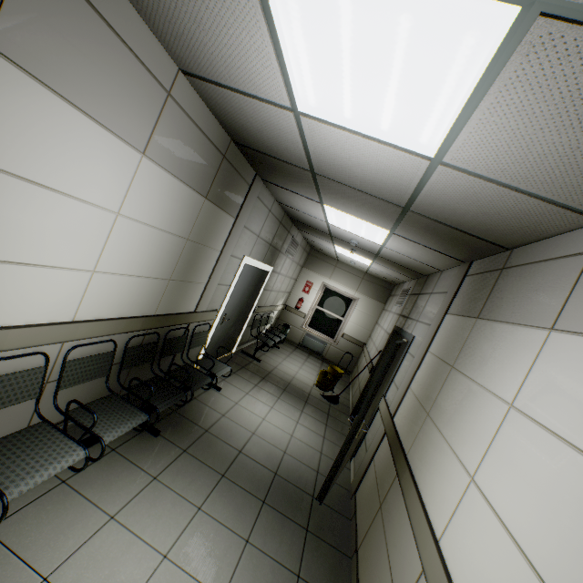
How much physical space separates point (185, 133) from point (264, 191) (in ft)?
6.83

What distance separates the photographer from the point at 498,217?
2162 millimetres

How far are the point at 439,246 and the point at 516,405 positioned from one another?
2187 millimetres

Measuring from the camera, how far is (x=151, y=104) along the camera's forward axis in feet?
7.00

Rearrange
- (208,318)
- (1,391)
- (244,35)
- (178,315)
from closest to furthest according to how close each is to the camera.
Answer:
(244,35)
(1,391)
(178,315)
(208,318)

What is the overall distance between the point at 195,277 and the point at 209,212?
34.3 inches

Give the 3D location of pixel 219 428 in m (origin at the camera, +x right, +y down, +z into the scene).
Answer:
(-0.95, 1.81, 3.86)

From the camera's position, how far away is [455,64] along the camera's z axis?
1.16 metres

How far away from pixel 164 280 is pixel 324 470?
10.8 feet

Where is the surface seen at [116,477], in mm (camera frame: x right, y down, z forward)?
(-1531, 1626, 2545)

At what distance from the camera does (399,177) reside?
7.41 ft

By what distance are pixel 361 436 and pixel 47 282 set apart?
14.6 ft

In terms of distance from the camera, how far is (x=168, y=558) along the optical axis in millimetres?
2129

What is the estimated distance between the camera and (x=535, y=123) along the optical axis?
1251mm

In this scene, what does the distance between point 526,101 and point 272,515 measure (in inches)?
143

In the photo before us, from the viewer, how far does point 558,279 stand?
6.02ft

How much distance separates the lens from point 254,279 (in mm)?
5922

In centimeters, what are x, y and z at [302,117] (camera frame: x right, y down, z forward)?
(8, -123, 205)

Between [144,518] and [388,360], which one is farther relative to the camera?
[388,360]

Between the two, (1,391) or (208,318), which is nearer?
(1,391)

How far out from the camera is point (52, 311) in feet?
7.02

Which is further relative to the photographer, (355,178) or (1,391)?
(355,178)

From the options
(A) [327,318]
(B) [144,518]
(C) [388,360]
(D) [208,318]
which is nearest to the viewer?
(B) [144,518]
